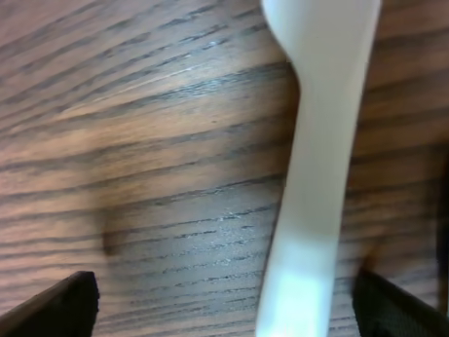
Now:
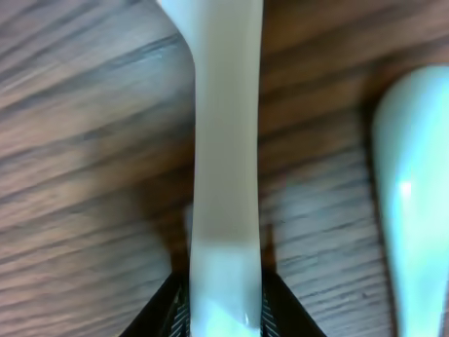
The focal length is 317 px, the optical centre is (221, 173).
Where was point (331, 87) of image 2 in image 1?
[420, 124]
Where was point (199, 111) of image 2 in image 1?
[294, 130]
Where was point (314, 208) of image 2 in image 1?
[381, 235]
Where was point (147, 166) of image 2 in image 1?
[234, 172]
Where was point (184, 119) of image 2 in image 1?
[278, 136]
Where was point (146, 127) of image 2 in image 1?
[242, 137]
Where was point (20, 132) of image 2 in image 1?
[130, 127]
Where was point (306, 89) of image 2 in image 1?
[396, 123]
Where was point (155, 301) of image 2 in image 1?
on the gripper
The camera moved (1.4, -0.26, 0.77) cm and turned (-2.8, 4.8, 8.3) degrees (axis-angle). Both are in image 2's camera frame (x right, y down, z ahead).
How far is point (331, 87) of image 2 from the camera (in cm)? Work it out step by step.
In image 1: (420, 124)
Lens distortion: small
With the camera's turn undone = (420, 124) rotated by (2.8, -4.8, -8.3) degrees = (377, 85)
Shift in x = 377 − 331 = 46 px
Pixels from centre = 377 − 221 = 156 px
Depth = (focal length × move right − pixels from centre × move ahead) ÷ shift = (317 × 1.4 − 156 × 0.77) ÷ 46 = (443.8 − 120.12) ÷ 46 = 323.68 ÷ 46 = 7.0 cm
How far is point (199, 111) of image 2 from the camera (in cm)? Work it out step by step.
In image 1: (294, 130)
Lens distortion: small
With the camera's turn undone = (294, 130) rotated by (2.8, -4.8, -8.3) degrees = (259, 107)
Shift in x = 259 − 199 = 60 px
Pixels from centre = 259 − 221 = 38 px
Depth = (focal length × move right − pixels from centre × move ahead) ÷ shift = (317 × 1.4 − 38 × 0.77) ÷ 60 = (443.8 − 29.26) ÷ 60 = 414.54 ÷ 60 = 6.9 cm
